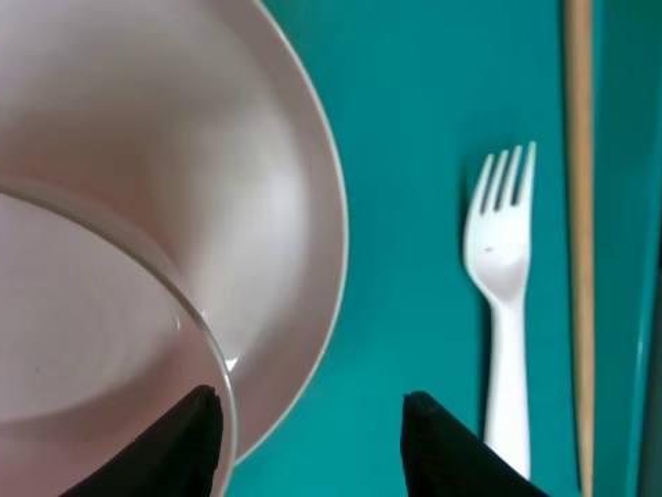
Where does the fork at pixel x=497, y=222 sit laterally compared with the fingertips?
0.063 meters to the right
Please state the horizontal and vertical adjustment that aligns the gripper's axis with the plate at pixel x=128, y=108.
0.048 meters to the left, then 0.054 meters up
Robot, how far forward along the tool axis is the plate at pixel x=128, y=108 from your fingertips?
Approx. 0.052 meters
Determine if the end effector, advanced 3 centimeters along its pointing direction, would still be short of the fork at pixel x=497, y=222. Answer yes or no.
Yes
